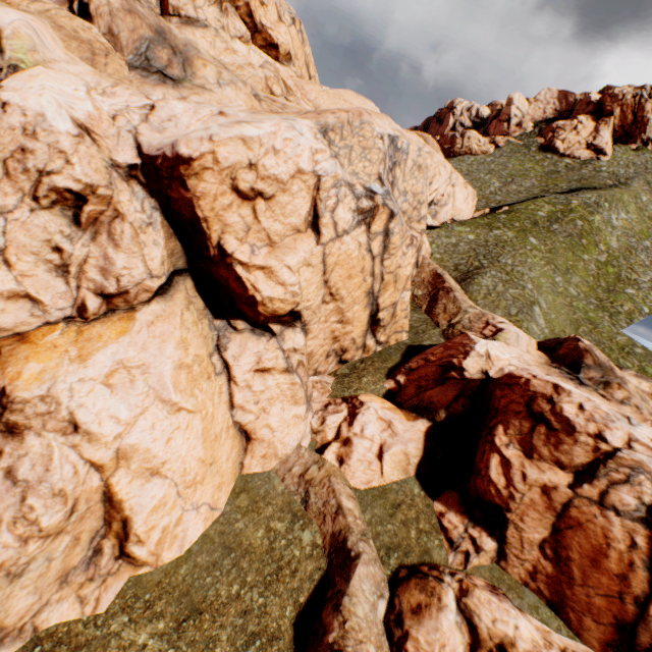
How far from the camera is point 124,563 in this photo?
482 inches

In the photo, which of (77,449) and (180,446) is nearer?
(77,449)

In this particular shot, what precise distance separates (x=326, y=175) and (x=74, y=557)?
18.7m

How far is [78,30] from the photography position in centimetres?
1803

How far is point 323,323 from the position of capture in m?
19.6

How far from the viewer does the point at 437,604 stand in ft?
39.7

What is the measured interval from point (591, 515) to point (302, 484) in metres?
12.2

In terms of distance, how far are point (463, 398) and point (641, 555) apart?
9.09 m

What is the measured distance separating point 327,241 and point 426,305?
52.0 feet

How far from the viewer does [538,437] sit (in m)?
15.7

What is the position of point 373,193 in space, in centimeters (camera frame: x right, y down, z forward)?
(263, -739, 1812)

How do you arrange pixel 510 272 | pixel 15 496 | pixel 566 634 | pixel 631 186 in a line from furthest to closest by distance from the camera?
1. pixel 631 186
2. pixel 510 272
3. pixel 566 634
4. pixel 15 496

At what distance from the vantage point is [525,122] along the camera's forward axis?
75125 mm

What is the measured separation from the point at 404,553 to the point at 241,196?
17314 mm

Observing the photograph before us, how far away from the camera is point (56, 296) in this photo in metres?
13.6

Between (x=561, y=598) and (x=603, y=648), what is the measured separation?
65.6 inches

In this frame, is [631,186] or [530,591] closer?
[530,591]

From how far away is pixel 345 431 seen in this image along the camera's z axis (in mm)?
18188

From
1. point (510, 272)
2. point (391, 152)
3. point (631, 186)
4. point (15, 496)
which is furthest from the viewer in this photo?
point (631, 186)

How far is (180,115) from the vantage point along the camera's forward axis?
56.9 ft

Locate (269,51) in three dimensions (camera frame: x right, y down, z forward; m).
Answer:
(-5.75, -27.90, 33.12)

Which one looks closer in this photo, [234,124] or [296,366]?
[234,124]

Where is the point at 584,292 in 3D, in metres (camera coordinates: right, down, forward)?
(27.75, -3.56, 35.03)
